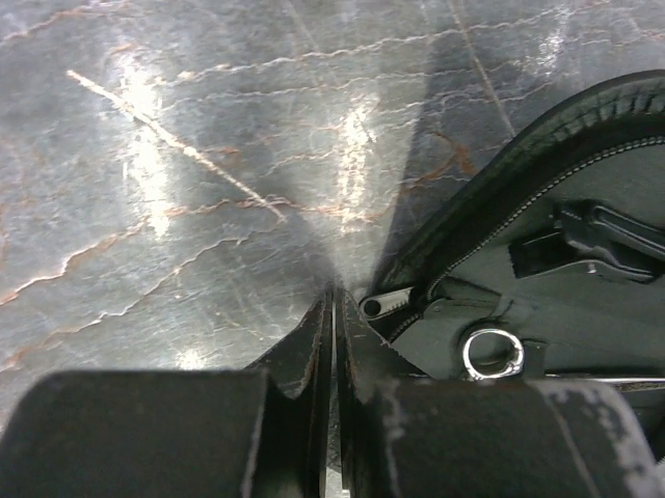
Length of the straight line joining the spot at pixel <541, 142> and the spot at pixel <383, 282>? I need it in mm. Format: JSON
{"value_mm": 75}

Answer this for the image: the spot at pixel <383, 282> closer to the camera than the spot at pixel <177, 132>? Format: JSON
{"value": false}

Guess how far the spot at pixel <541, 142> is from the lens. I need it in mm. Format: JSON
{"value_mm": 142}

Judging from the image, how far is the spot at pixel <7, 299> from the spot at pixel <407, 213>? I need it in mm. Format: JSON
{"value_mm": 131}

Estimate the distance between the camera and the spot at pixel <208, 174>. I need it in mm. Format: JSON
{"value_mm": 121}

Distance of the spot at pixel <407, 213> from the lens? I need it in mm. Format: JSON
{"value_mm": 142}

What depth would a depth sensor at the camera report for the spot at pixel <410, 117>? I need it in mm. Format: JSON
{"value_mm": 127}

